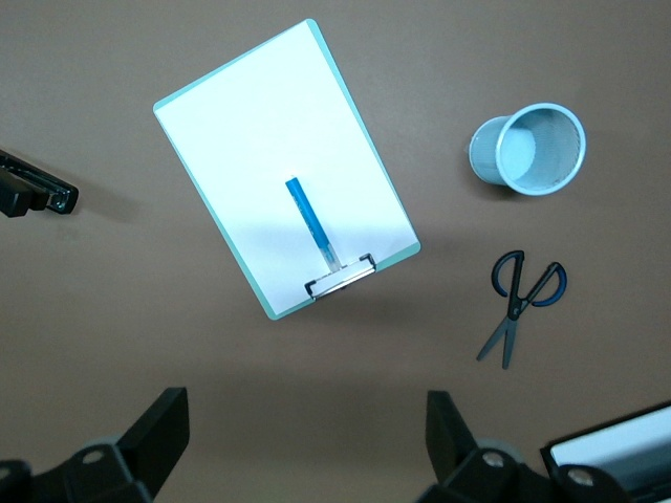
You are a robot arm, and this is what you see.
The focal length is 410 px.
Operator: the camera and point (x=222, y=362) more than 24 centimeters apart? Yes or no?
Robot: yes
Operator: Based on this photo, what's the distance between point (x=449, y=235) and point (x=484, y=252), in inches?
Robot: around 2.0 inches
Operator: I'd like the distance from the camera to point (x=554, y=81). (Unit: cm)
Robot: around 47.7 centimeters
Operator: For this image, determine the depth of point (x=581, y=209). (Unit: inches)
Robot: around 19.9 inches
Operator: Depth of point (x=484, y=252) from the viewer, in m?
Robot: around 0.520 meters
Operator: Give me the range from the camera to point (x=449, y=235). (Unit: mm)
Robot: around 517 millimeters
